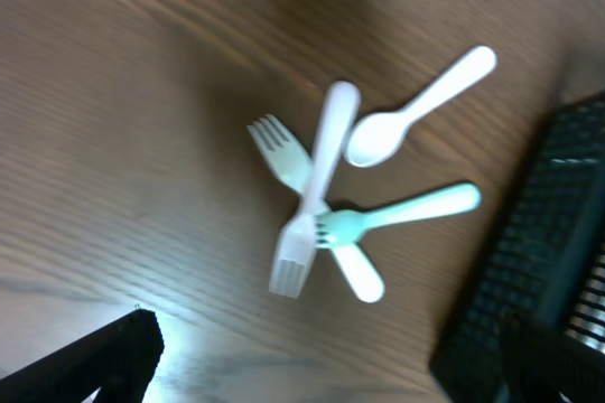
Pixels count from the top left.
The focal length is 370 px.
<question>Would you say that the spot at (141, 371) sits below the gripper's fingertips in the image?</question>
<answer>yes</answer>
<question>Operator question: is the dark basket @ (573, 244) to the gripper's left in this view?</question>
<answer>no</answer>
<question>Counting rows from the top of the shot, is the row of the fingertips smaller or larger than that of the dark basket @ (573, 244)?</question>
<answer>larger</answer>
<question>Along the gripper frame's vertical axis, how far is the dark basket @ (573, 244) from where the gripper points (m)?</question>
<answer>0.06 down</answer>
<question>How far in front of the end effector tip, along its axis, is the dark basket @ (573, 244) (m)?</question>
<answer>0.13</answer>
